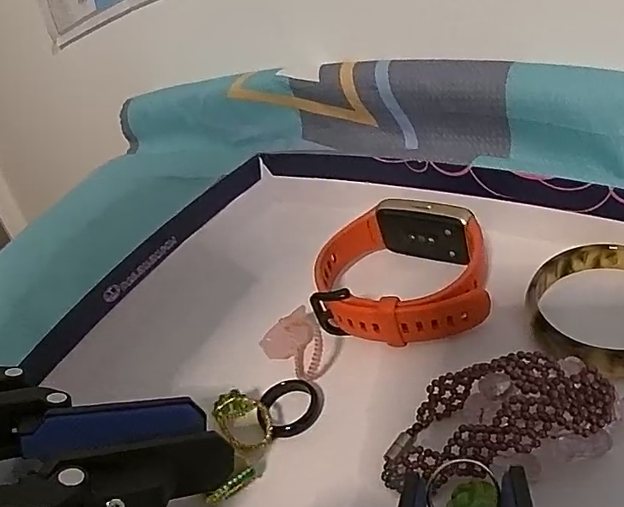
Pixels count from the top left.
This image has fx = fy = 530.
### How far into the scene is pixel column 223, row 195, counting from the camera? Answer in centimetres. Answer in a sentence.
Pixel column 223, row 195 lies at roughly 28.1 centimetres from the camera.

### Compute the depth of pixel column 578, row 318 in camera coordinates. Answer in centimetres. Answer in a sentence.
Seen from the camera, pixel column 578, row 318 lies at a depth of 16.3 centimetres.

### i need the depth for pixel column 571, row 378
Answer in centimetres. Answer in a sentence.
Pixel column 571, row 378 lies at roughly 11.9 centimetres from the camera.

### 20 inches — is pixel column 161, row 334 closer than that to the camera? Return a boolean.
True

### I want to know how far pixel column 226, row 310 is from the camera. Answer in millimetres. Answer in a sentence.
The distance from the camera to pixel column 226, row 310 is 230 millimetres.

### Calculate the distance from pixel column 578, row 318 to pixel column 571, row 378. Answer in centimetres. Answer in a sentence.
distance from pixel column 578, row 318 to pixel column 571, row 378 is roughly 5.2 centimetres

